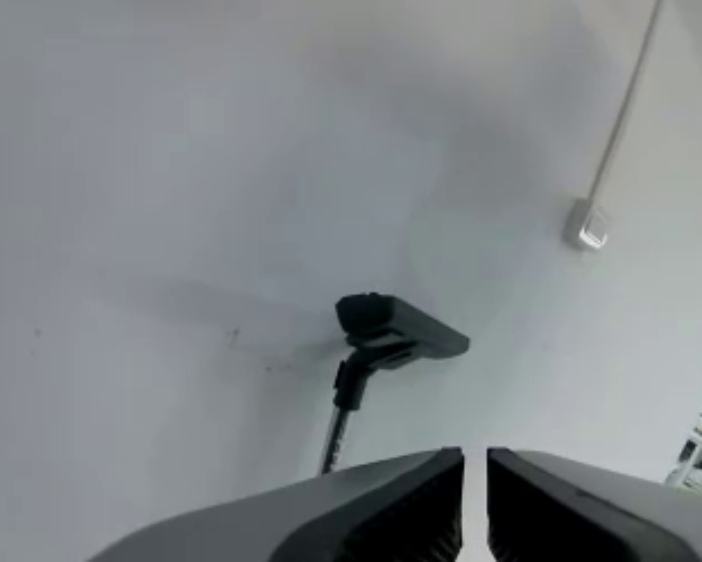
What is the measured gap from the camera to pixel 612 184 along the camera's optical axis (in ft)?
1.87

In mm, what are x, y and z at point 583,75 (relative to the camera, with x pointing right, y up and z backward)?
(404, 400, -482)

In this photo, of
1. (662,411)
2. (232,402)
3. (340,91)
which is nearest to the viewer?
(340,91)

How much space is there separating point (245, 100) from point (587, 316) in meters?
0.77

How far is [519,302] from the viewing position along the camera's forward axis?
0.58 metres

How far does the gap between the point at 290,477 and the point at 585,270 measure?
0.69 m

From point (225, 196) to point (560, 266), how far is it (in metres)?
0.59

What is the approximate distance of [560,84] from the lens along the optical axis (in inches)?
18.80

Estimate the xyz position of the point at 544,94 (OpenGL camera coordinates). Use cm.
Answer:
(30.8, 33.0, -47.6)

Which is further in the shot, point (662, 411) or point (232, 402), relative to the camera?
point (662, 411)

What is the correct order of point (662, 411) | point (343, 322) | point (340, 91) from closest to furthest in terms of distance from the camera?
point (343, 322) → point (340, 91) → point (662, 411)

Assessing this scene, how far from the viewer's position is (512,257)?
21.52 inches

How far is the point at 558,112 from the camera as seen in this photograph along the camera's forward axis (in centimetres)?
49.2

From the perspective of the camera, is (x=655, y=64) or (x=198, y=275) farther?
(x=655, y=64)

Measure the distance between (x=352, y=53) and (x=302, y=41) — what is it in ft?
0.20

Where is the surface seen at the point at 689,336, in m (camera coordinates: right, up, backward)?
(1.306, -0.236, -0.904)

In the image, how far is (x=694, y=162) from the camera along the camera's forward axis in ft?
2.12

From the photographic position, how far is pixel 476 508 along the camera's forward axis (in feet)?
2.34

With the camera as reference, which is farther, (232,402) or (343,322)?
(232,402)

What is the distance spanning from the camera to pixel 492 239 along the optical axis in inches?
20.70

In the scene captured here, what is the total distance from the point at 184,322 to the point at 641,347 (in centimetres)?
114.5

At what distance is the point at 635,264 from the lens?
2.179ft

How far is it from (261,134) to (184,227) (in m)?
0.14
